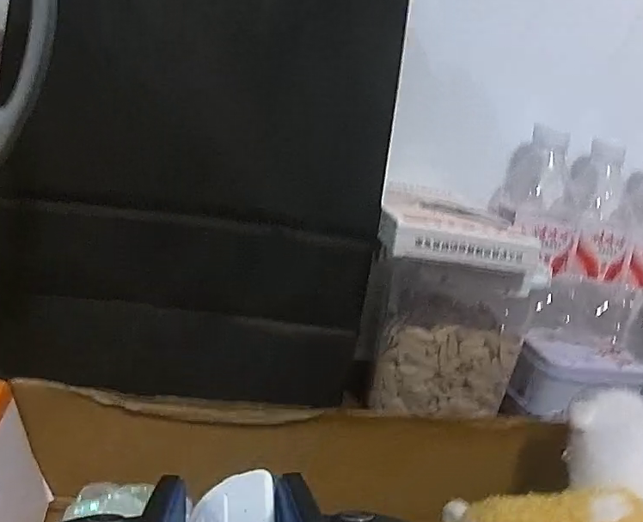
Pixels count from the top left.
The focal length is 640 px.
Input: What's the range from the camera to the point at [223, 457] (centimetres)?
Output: about 28.8 centimetres
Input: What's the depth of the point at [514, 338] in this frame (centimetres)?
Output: about 43.8 centimetres
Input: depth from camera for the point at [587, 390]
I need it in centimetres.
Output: about 45.0 centimetres
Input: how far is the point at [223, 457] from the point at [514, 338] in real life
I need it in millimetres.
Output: about 239 millimetres
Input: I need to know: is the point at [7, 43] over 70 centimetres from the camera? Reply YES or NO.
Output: NO
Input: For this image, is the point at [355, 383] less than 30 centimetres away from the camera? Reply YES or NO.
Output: NO
